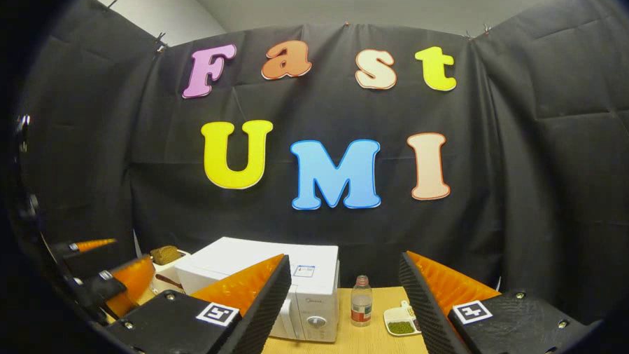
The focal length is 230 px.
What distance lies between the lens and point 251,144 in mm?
868

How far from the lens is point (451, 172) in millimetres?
772

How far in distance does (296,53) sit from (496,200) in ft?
3.684

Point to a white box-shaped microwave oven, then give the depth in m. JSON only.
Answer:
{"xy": [320, 287], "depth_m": 0.423}

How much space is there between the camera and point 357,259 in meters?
0.821

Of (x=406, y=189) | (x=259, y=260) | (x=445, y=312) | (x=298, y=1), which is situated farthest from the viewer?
(x=298, y=1)

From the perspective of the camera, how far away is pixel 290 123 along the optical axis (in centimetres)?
86.2

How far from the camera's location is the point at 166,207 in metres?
0.886

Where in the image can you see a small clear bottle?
(362, 302)

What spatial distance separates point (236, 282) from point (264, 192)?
775 millimetres

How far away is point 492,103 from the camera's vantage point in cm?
69.5

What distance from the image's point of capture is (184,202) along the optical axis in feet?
2.915

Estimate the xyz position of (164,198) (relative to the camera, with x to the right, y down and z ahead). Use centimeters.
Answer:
(-71.3, 12.3, 88.6)

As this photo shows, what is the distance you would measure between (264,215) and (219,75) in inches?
28.98

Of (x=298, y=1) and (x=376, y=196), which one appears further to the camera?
(x=298, y=1)

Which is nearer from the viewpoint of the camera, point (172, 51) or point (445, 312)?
point (445, 312)

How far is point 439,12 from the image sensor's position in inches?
51.86

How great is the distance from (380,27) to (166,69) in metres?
1.172

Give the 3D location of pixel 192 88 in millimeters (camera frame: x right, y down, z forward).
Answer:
(-606, -458, 885)
